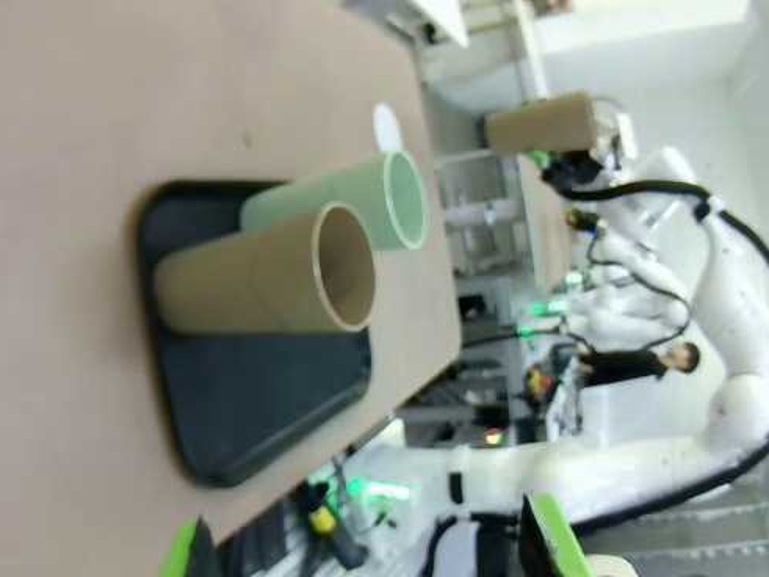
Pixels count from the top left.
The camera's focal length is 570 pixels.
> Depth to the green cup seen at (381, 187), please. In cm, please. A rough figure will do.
45 cm
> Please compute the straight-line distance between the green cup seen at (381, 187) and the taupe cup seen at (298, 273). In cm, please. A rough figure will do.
14 cm
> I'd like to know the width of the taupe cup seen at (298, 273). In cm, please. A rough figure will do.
7 cm
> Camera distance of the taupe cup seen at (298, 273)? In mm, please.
350 mm
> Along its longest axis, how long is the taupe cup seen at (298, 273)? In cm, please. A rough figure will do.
17 cm
